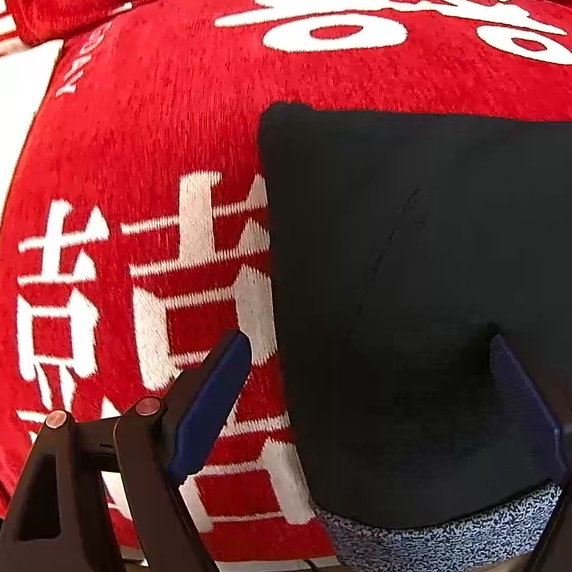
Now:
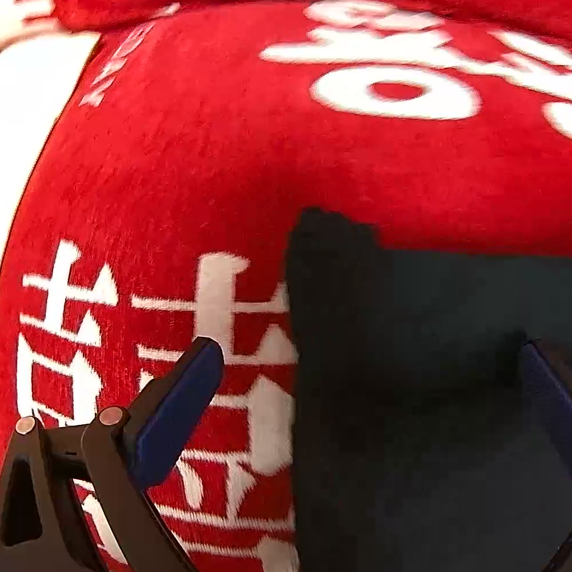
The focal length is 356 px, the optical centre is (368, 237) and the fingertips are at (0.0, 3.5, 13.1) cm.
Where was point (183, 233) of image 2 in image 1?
[162, 165]
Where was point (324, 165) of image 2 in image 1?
[278, 94]
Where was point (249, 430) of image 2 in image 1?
[236, 319]
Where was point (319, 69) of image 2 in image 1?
[266, 26]
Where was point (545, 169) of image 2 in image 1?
[480, 75]
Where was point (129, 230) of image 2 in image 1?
[114, 175]
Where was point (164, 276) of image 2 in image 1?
[149, 202]
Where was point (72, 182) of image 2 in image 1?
[58, 154]
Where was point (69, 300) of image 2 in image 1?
[64, 247]
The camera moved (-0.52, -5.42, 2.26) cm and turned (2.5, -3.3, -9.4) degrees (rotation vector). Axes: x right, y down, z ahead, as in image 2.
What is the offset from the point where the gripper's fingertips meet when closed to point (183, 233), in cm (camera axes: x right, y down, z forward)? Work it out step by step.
Same point in image 1: (162, 165)
Lens distortion: too large to triangulate
Depth: about 18.1 cm
Right of the camera: about -10.4 cm
Down from the camera: about -0.2 cm
Offset = (right, down, depth) - fingertips = (-10.4, -0.2, 18.1) - (0.0, 3.5, 13.1) = (-10.4, -3.7, 5.0) cm
Would closing now pinch that exact spot? no
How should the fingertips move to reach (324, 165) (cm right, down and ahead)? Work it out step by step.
Same point in image 1: (278, 94)
Lens distortion: too large to triangulate
Depth: about 21.3 cm
Right of the camera = (x - centre x) * depth / focal length = (324 - 368) * 21.3 / 356 = -2.6 cm
Down from the camera = (y - centre y) * depth / focal length = (165 - 237) * 21.3 / 356 = -4.3 cm
Offset = (right, down, depth) - fingertips = (-2.6, -4.3, 21.3) - (0.0, 3.5, 13.1) = (-2.6, -7.8, 8.2) cm
Would closing now pinch that exact spot? no
